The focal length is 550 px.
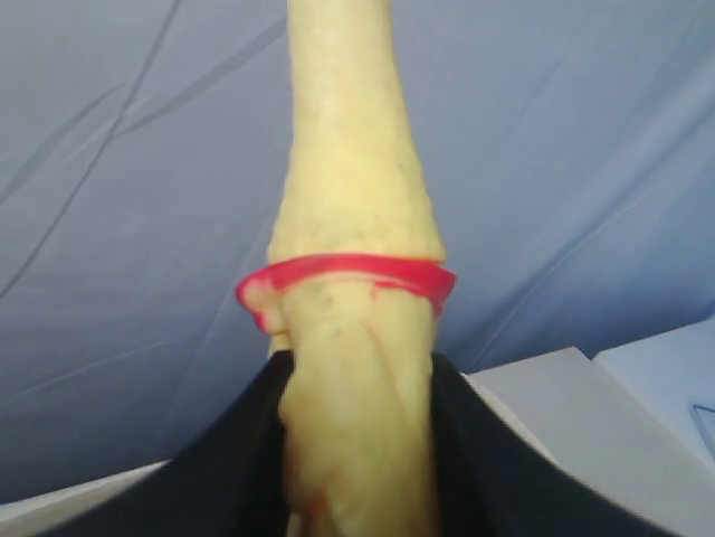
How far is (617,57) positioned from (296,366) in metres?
0.608

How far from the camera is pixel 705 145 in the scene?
835mm

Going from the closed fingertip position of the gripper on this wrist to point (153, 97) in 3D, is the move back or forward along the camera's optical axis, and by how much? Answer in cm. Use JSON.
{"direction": "forward", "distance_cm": 23.4}

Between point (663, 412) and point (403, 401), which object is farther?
point (663, 412)

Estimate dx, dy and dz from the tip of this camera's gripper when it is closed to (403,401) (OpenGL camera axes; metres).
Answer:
(0.007, 0.005, 0.026)

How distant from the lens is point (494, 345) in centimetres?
92.7

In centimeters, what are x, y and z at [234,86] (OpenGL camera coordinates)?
(-8.3, 10.7, -37.8)

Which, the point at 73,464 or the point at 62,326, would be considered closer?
the point at 62,326

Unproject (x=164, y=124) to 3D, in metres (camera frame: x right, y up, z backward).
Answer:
(-0.128, 0.079, -0.370)

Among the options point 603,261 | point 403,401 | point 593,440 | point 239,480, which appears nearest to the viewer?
point 239,480

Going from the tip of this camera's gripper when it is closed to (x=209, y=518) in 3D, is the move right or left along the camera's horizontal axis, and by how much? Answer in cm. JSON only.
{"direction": "left", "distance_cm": 1.8}

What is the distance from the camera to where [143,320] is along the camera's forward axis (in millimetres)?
483

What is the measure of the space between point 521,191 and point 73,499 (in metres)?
0.555

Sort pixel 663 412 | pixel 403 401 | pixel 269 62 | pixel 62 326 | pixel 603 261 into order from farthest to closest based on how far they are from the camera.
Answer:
1. pixel 603 261
2. pixel 663 412
3. pixel 62 326
4. pixel 269 62
5. pixel 403 401

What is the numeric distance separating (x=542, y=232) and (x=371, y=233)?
69.4 cm

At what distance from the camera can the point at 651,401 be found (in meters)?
0.840

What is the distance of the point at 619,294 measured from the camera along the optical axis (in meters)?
1.050

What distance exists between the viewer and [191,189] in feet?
1.365

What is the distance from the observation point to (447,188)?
22.68 inches

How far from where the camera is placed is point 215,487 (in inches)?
2.70

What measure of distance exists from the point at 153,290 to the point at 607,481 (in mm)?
547

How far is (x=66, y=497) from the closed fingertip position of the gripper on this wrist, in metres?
0.178

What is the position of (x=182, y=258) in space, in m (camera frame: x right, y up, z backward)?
(-0.144, -0.013, -0.458)

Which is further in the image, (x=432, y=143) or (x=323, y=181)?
(x=432, y=143)

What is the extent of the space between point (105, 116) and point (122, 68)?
34mm

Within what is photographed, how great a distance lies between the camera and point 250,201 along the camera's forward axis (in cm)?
45.5

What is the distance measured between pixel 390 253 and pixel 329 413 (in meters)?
0.031
